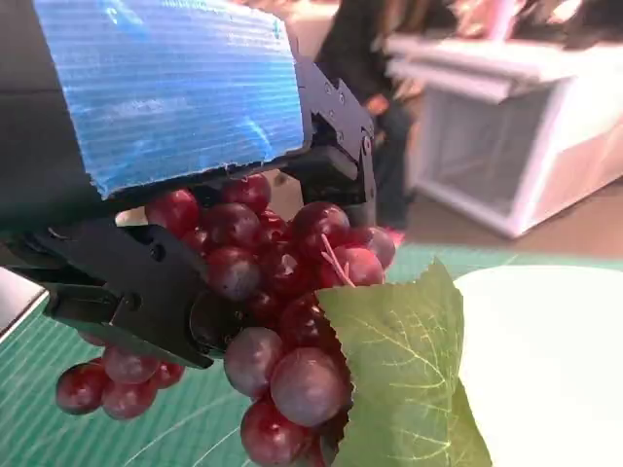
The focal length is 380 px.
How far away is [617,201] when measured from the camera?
83.40 inches

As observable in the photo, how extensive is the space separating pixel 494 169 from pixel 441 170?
29.8 centimetres

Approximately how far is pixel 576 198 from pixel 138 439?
2.36m

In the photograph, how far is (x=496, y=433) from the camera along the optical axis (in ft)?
0.76

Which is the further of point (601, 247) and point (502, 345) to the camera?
point (601, 247)

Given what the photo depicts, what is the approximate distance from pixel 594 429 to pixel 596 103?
1.80 m

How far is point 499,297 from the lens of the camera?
27.9 centimetres

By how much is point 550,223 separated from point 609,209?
0.43 m

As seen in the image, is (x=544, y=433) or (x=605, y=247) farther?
(x=605, y=247)

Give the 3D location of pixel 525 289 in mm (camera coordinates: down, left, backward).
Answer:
(39, -158, -279)

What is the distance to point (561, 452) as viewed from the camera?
224mm

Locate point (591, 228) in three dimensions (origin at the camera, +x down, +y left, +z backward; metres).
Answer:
(-0.039, -1.400, -1.881)

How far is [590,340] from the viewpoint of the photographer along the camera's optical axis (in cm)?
27.6

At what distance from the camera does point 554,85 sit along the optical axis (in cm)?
140.9

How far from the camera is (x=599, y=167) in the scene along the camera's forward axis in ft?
6.41

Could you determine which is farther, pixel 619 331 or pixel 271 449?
pixel 619 331

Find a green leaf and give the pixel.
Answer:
(403, 376)

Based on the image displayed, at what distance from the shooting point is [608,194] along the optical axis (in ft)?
7.20
